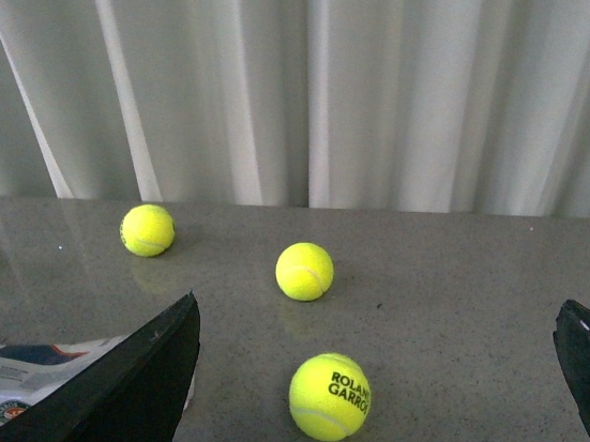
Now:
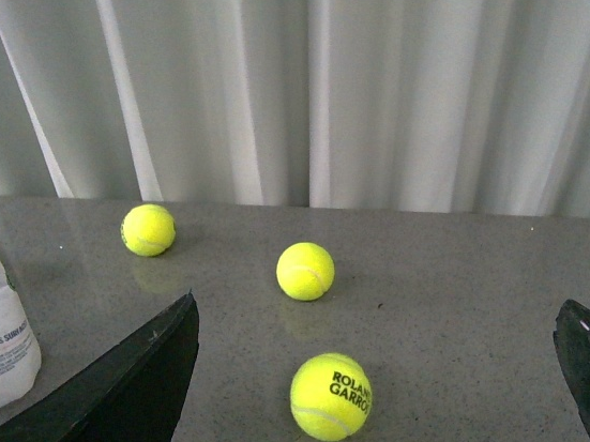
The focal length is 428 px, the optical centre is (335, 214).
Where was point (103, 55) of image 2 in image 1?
[102, 55]
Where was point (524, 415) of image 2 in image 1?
[523, 415]
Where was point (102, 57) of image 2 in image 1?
[101, 57]
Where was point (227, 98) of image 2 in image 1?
[226, 99]
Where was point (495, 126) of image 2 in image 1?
[494, 127]
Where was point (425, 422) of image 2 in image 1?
[424, 422]
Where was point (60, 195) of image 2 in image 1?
[59, 195]
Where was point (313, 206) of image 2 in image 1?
[312, 206]
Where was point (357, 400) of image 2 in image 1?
[356, 401]
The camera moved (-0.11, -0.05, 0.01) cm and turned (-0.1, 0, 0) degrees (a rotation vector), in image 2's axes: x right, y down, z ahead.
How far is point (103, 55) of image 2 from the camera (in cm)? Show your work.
Match in image 1: (102, 55)
Lens distortion: small
Without the rotation = (102, 55) rotated by (0.1, 0, 0) degrees = (102, 54)
Parallax in x = 102 − 103 = -1 px, too small to triangulate
Depth ≈ 60.9 cm
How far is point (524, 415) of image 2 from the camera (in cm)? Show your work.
Match in image 1: (523, 415)
Lens distortion: small
Without the rotation = (523, 415) rotated by (0.1, 0, 0) degrees = (523, 414)
Parallax in x = 523 − 524 = -1 px, too small to triangulate
Depth ≈ 38.3 cm
